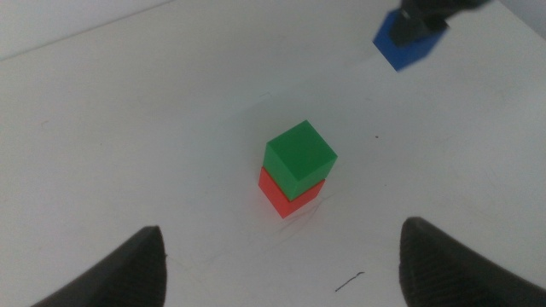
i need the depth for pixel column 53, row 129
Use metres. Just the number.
0.463
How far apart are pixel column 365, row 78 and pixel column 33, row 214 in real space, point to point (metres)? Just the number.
0.441
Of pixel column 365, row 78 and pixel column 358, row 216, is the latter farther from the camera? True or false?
false
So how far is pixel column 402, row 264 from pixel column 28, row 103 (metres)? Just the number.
0.504
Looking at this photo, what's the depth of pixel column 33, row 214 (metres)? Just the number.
0.410
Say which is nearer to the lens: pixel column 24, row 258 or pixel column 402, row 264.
pixel column 402, row 264
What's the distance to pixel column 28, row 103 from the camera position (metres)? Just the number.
0.478
